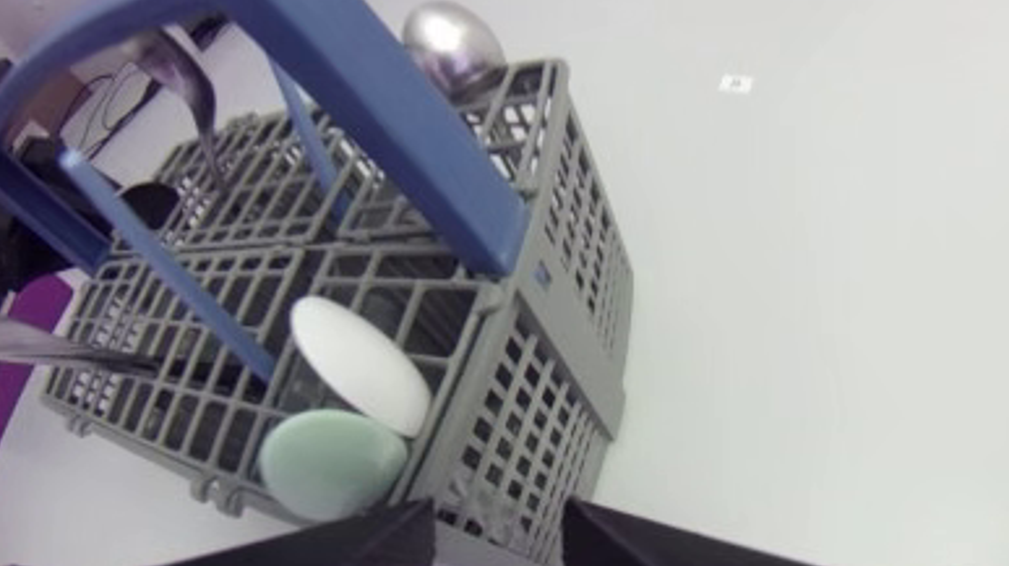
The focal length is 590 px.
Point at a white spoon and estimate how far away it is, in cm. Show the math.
Position in the image: (358, 363)
Opposite edges: (294, 305), (424, 421)
Apparent span = √((424 - 294)² + (421 - 305)²) = 174 px
Actual span ≈ 3.5 cm
Depth = focal length · actual span / apparent span = 590 · 3.5 / 174 = 11.9 cm
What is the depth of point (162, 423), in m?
0.157
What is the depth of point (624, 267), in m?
0.238
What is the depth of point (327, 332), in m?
0.109
